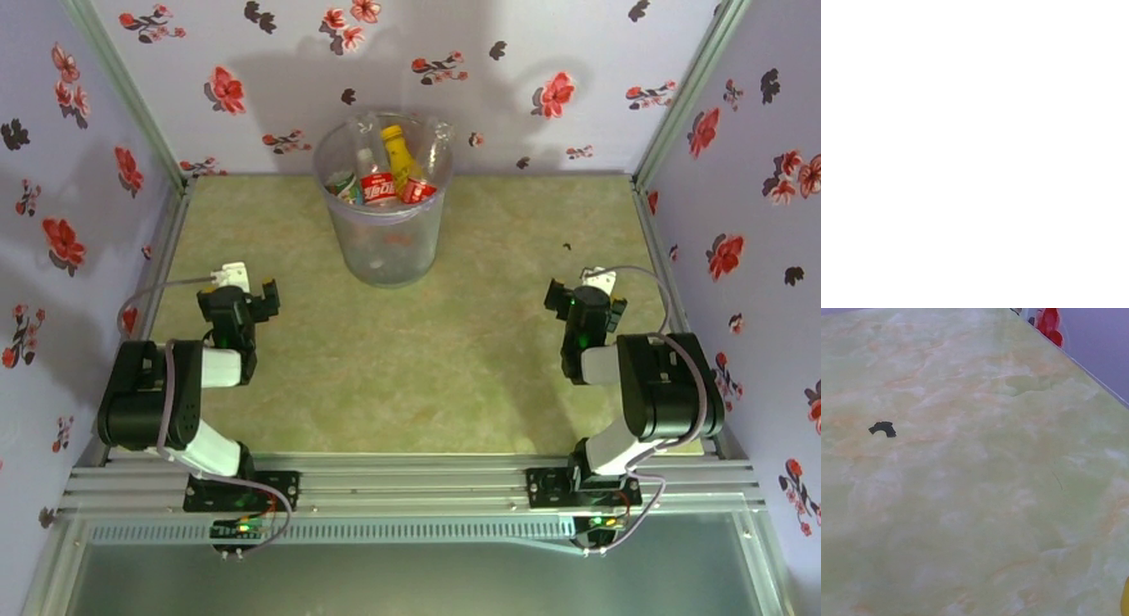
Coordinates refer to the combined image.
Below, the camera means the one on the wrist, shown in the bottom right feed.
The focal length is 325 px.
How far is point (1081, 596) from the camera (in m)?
0.158
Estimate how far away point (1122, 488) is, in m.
0.203
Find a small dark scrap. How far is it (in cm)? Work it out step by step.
Position in the image: (882, 428)
Opposite edges: (872, 426), (894, 430)
Apparent size = √((894 - 872)² + (430 - 426)²) = 22 px
Actual size ≈ 1.7 cm
Depth = focal length · actual size / apparent size = 325 · 1.7 / 22 = 25.1 cm
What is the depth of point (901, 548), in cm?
17.5
